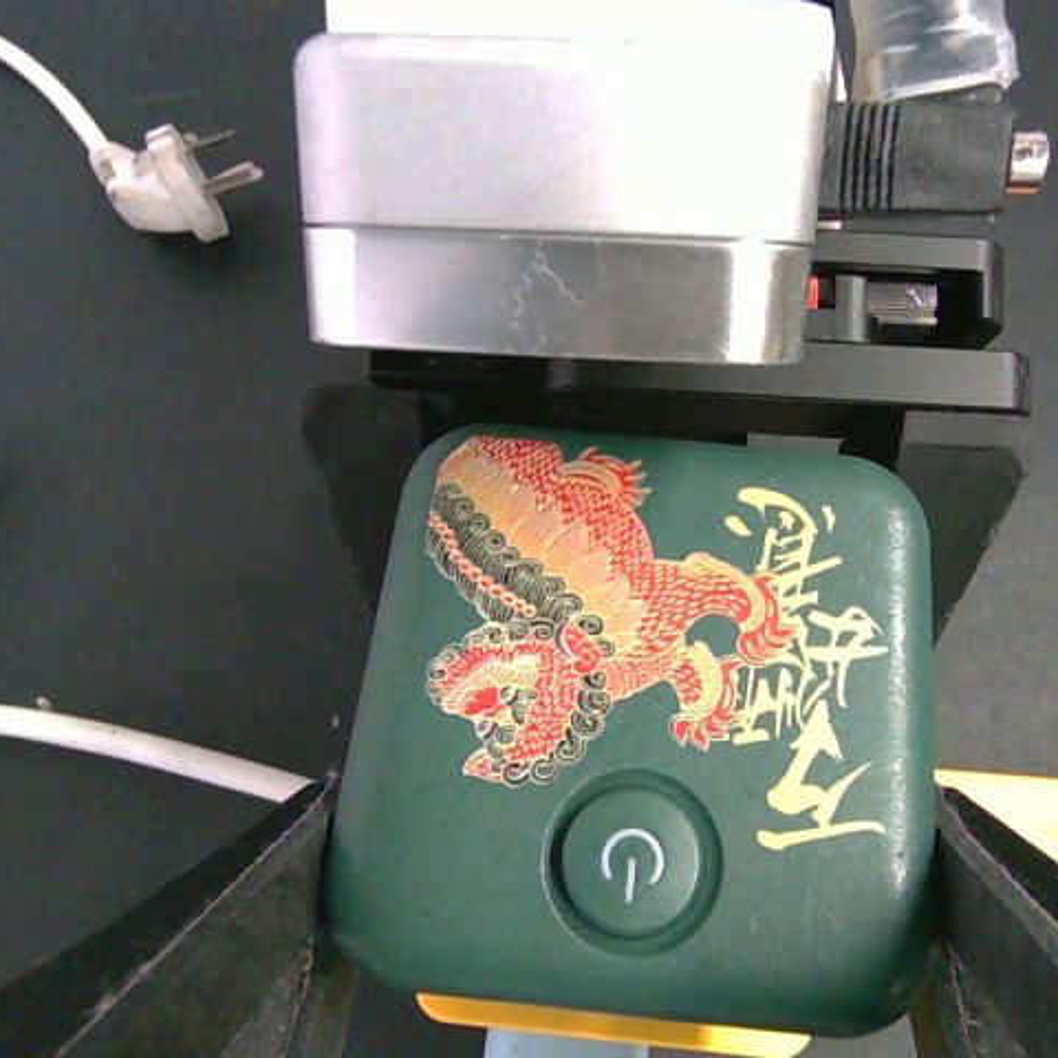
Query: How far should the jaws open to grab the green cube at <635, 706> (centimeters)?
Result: 5.6
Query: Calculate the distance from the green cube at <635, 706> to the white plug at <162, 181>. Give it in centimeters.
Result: 25.9
